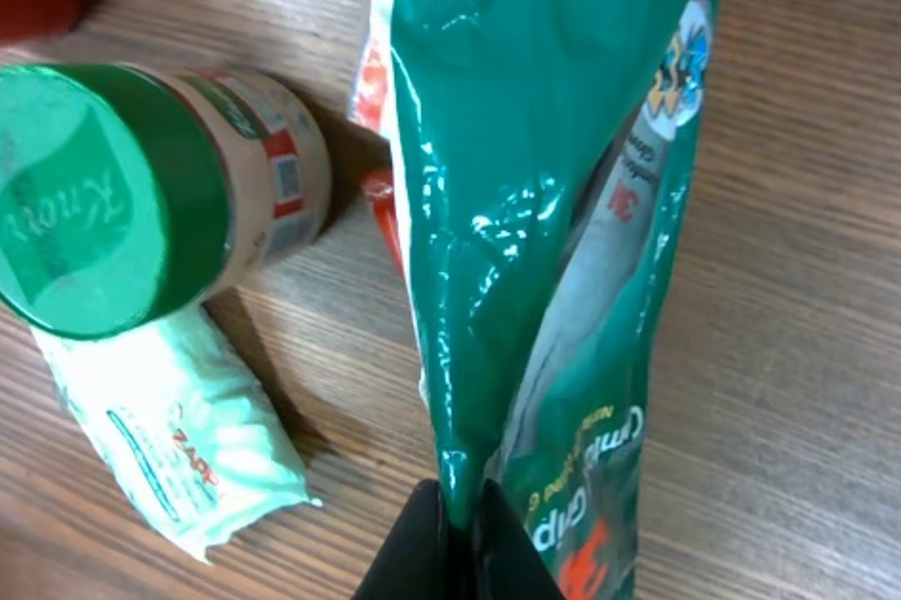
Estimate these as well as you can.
**hand lined up w/ the teal pack at 530,92 to within 4.1 cm?**
no

**Sideways move to line up with the green cap, please. Roughly is fine.**
It's 9 cm to the left.

**In the direction the gripper is pointing, how far off is the green cap? Roughly is fine.**
Estimated 7 cm.

